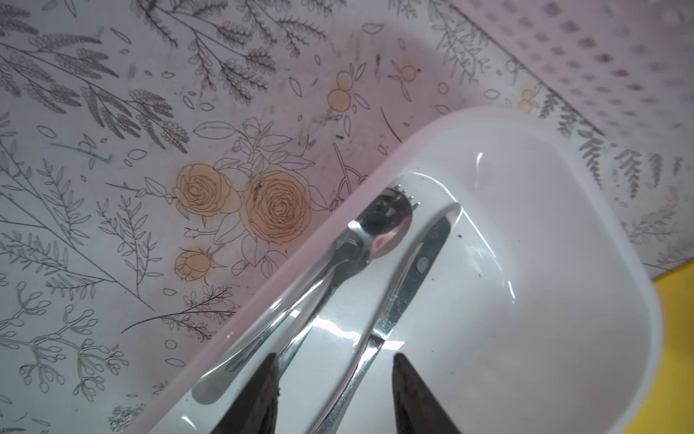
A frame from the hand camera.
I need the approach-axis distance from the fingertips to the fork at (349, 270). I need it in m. ~0.060 meters
